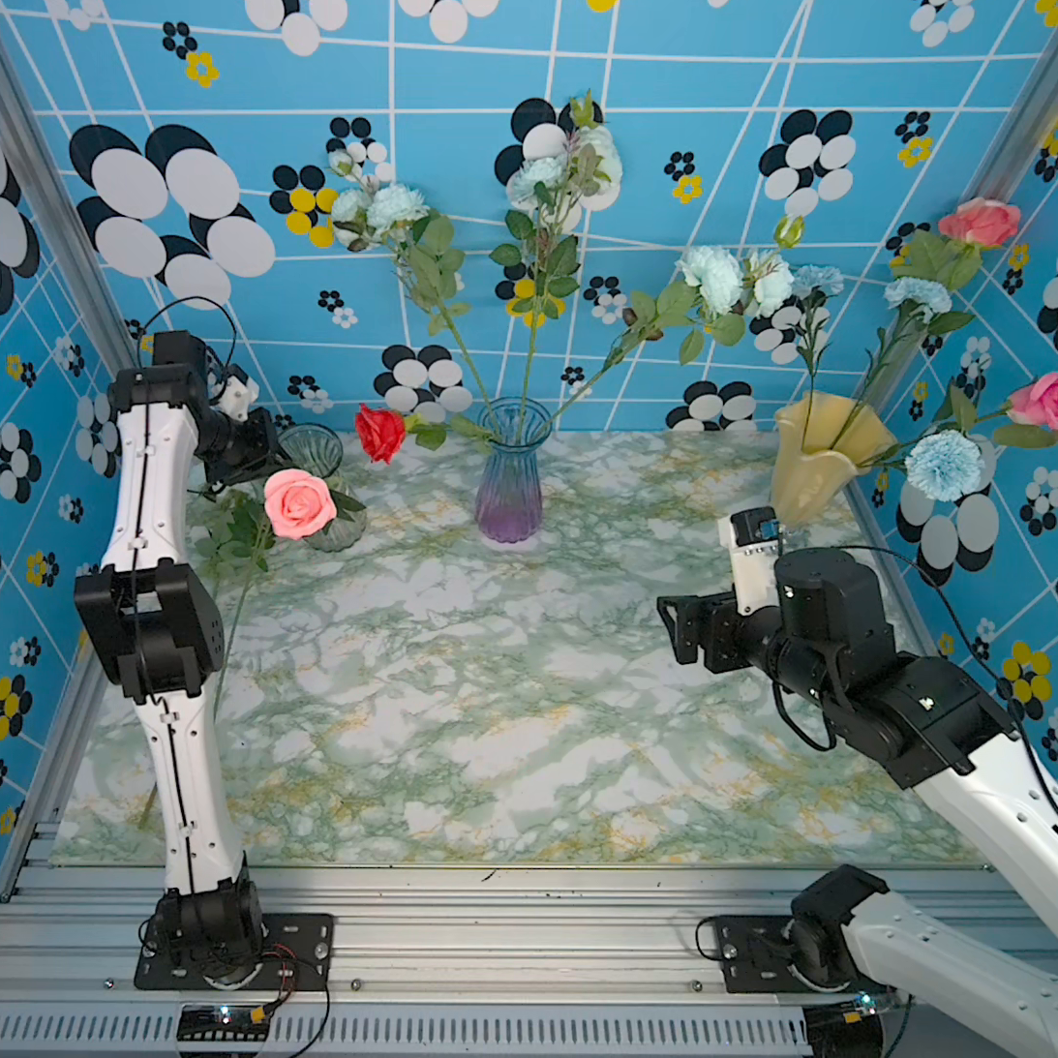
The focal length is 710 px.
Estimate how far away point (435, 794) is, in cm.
86.3
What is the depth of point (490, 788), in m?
0.869
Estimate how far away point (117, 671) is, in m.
0.614
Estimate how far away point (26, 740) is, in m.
0.900
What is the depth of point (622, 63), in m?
0.822
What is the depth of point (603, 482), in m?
1.182
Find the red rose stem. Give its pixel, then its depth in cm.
(435, 435), 88.4 cm
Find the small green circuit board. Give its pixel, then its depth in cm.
(202, 1021), 73.3 cm
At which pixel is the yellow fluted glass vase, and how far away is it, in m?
(820, 441), 1.001 m
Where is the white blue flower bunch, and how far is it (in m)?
(714, 291), 0.752 m
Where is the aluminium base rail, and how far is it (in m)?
(490, 960), 0.755 m
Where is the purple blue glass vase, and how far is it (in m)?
(511, 491), 1.077 m
